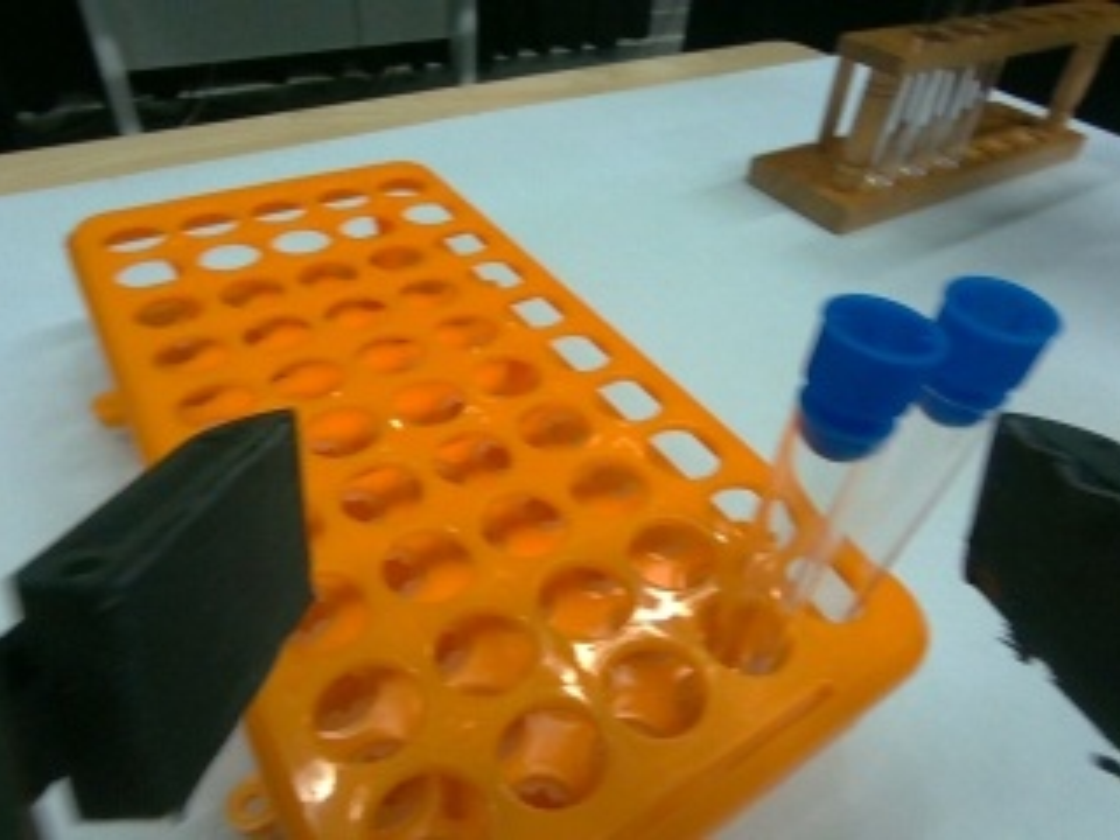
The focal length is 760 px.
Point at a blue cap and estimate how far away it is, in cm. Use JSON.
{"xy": [880, 348], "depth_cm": 9.5}
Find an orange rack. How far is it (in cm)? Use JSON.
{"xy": [498, 701], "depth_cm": 13.1}
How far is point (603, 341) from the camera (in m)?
0.213
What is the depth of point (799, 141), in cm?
47.2
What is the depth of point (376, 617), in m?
0.141
